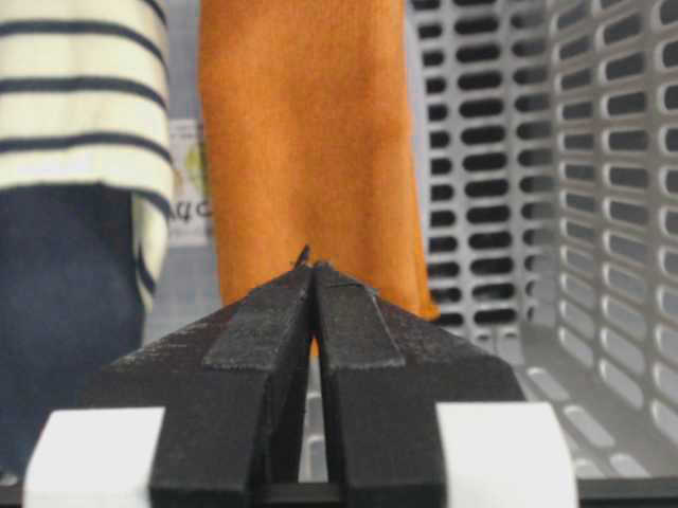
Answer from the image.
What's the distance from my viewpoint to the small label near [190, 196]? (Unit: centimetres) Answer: 28.5 cm
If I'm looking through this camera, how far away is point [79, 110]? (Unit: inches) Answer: 9.1 in
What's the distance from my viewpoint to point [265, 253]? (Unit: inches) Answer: 10.5 in
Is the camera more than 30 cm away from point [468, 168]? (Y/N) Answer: Y
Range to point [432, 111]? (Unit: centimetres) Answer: 35.3 cm
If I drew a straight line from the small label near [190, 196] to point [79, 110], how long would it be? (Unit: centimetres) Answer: 6.5 cm
